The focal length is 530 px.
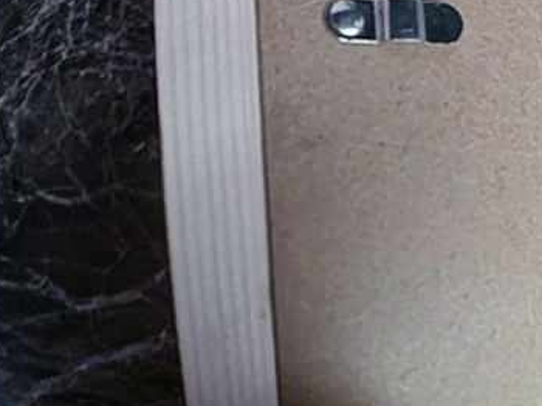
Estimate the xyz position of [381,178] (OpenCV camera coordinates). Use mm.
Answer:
(19, -4, 90)

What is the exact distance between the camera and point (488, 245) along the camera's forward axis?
0.095 m

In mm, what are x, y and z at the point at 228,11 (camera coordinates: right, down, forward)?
(-6, -28, 75)

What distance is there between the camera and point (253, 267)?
79 mm

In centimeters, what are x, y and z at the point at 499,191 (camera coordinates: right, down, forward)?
(4.3, -0.2, 9.4)

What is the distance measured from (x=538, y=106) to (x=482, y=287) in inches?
1.47

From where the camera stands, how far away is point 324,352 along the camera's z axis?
0.301ft

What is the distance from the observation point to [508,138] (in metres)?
0.094

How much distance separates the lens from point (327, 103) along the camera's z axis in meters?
0.087

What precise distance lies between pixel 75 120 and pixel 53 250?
0.076 feet

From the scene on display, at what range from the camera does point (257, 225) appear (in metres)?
0.079

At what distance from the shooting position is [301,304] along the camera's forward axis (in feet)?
0.295

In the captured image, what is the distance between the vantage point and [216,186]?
0.077 meters

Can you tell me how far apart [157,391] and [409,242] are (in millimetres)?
55

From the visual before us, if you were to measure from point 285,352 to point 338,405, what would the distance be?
0.015 meters

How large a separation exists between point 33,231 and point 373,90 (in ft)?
0.211

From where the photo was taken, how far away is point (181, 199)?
7.7 cm
